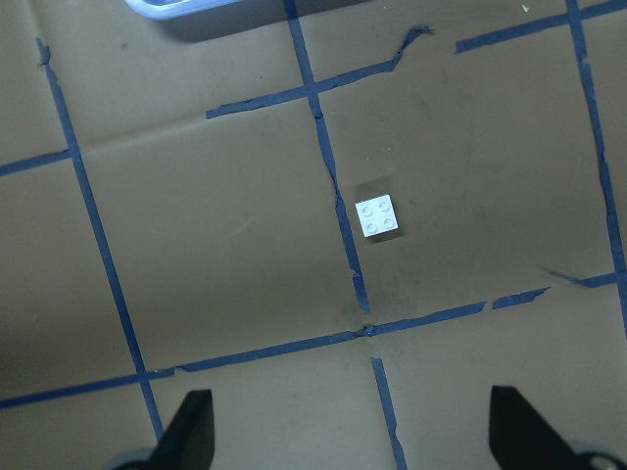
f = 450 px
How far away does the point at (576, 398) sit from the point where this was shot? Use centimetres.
42.7 centimetres
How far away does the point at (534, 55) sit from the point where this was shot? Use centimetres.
40.2 centimetres
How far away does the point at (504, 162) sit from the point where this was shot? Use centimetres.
41.2 centimetres
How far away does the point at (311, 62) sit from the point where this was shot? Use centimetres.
41.8 centimetres
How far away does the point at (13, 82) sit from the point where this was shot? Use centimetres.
44.2 centimetres
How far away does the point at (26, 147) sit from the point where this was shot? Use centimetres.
44.7 centimetres
